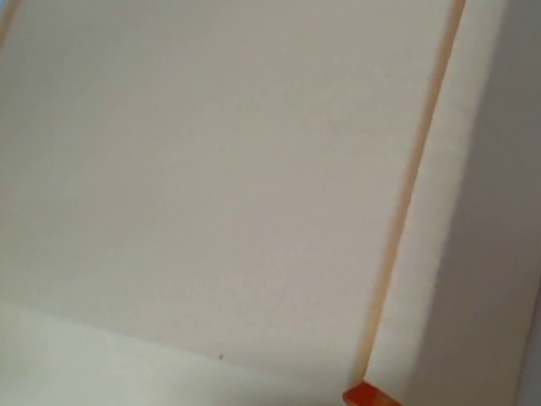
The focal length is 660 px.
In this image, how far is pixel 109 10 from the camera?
6.14 inches

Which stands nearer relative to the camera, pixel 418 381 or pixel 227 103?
pixel 418 381

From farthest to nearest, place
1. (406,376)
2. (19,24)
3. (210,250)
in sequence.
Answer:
(19,24), (210,250), (406,376)

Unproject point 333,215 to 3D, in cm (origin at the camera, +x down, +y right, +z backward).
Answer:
(0.2, 0.9, -9.3)

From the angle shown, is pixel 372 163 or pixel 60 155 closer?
pixel 372 163

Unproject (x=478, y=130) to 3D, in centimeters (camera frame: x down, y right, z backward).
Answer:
(-1.0, 2.9, -8.9)

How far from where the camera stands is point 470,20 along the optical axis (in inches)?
3.62

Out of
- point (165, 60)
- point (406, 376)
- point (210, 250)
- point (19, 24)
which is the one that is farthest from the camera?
point (19, 24)

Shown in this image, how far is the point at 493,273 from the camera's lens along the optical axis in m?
0.095

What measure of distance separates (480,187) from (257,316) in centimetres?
3.7

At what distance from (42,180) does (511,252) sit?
0.326 feet

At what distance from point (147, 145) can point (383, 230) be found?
0.057m

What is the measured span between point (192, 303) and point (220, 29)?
0.053 meters

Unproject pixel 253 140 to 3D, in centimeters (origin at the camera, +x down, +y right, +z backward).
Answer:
(-1.0, -0.3, -10.9)

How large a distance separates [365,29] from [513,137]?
28 millimetres

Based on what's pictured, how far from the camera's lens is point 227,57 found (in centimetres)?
12.1

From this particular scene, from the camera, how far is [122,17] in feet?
0.496

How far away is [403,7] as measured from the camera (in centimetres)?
9.9

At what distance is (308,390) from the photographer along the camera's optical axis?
8.5 cm

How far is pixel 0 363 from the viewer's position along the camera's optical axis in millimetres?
137

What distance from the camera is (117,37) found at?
0.489 feet

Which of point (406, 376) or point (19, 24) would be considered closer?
point (406, 376)
